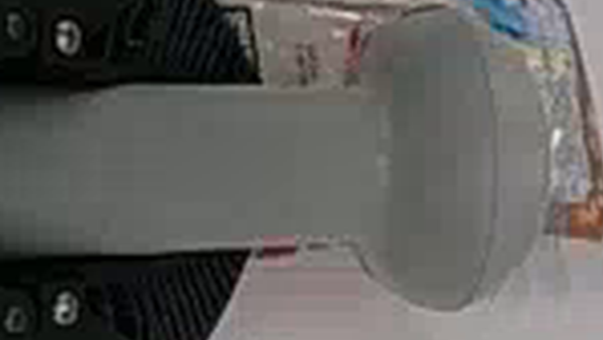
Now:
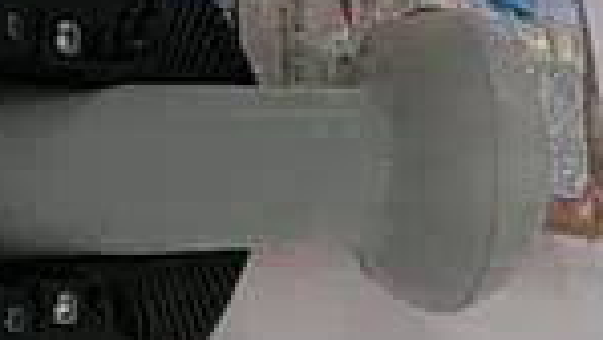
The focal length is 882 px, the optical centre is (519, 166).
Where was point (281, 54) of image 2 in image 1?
[288, 71]
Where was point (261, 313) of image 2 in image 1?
[276, 319]
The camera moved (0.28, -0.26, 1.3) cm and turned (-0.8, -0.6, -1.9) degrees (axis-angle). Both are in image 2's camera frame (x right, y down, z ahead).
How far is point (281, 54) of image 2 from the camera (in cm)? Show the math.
Same point in image 1: (288, 71)
Lens distortion: small
Without the rotation = (288, 71) rotated by (0.8, 0.6, 1.9) degrees = (301, 51)
Shift in x = 301 - 281 = 20 px
Pixels from centre = 301 - 519 = -218 px
Depth = (focal length * move right - pixels from centre * move ahead) / shift = (882 * 0.28 - (-218) * 1.3) / 20 = (246.96 - (-283.4)) / 20 = 530.36 / 20 = 26.5 cm
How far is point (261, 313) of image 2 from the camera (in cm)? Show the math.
Same point in image 1: (276, 319)
Lens distortion: small
Without the rotation = (276, 319) rotated by (0.8, 0.6, 1.9) degrees = (282, 298)
Shift in x = 282 - 261 = 21 px
Pixels from centre = 282 - 519 = -237 px
Depth = (focal length * move right - pixels from centre * move ahead) / shift = (882 * 0.28 - (-237) * 1.3) / 21 = (246.96 - (-308.1)) / 21 = 555.06 / 21 = 26.4 cm
